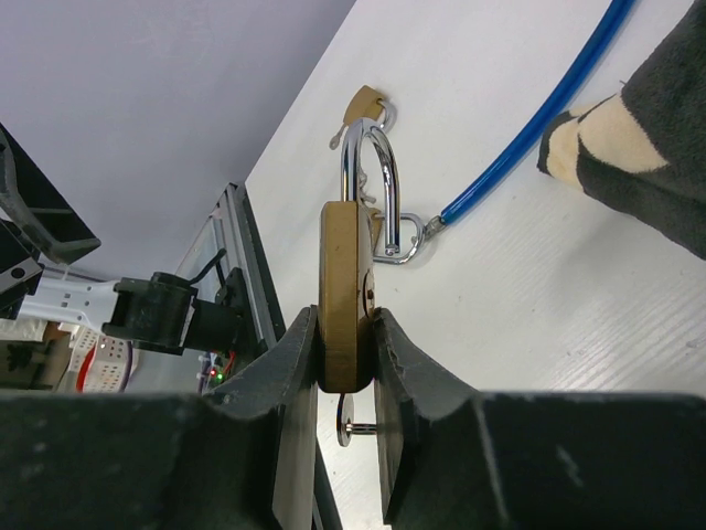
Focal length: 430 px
Q1. Let me know the depth of the silver shackle at (370, 182). A rough figure will do.
A1. The silver shackle at (370, 182) sits about 17 inches away.

Q2. I need the actual distance from the spot at (392, 136) to the brass padlock at (344, 282), not the on-screen one. A rough figure will do.
A2. Around 14 inches, point to point.

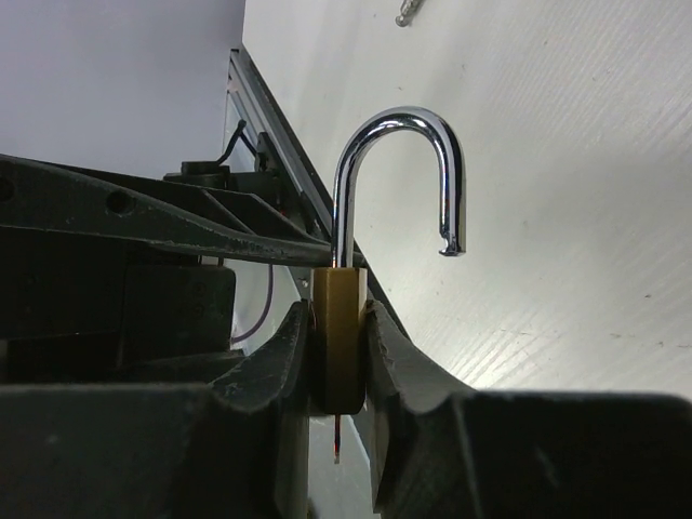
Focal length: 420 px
Q3. Let me know the depth of the spot at (531, 261). A rough figure will do.
A3. The spot at (531, 261) sits about 9 inches away.

Q4. I need the actual distance from the spot at (236, 154) to the brass padlock at (338, 297), not the on-screen one. A rough figure will do.
A4. Around 27 inches, point to point.

